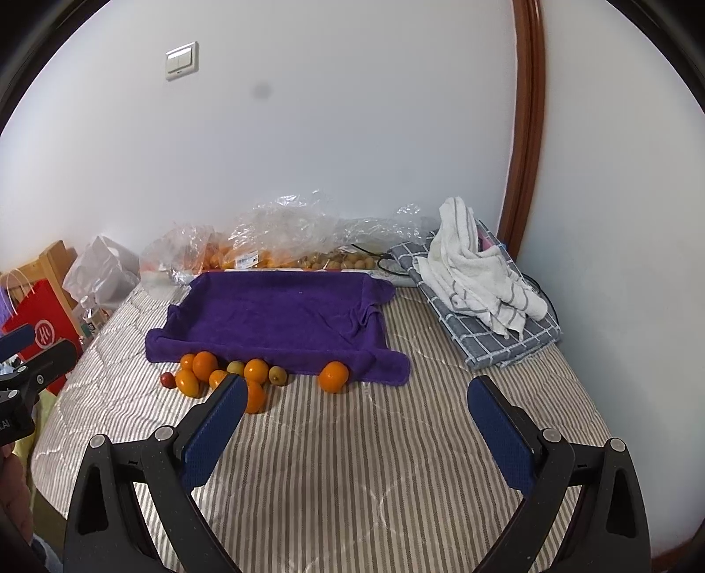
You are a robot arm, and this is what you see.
**I want to know how far the red cherry tomato near (166, 379) is from the camera. Use cm.**
I'd say 29.6 cm.

**Which one is closer to the lens, the white towel near (476, 269) or the surface at (332, 283), in this image?**
The white towel near (476, 269) is in front.

**In the actual world, the red cherry tomato near (166, 379) is how far from the surface at (238, 192)? Use cm.**
About 44.5 cm apart.

**60 cm: is the folded checked cloth near (494, 326) farther than that from the camera? Write 1 for yes and 0 for no.**
0

**what is distance of the purple towel-lined tray near (282, 313) to the camera
Use cm.**
About 44.4 cm.

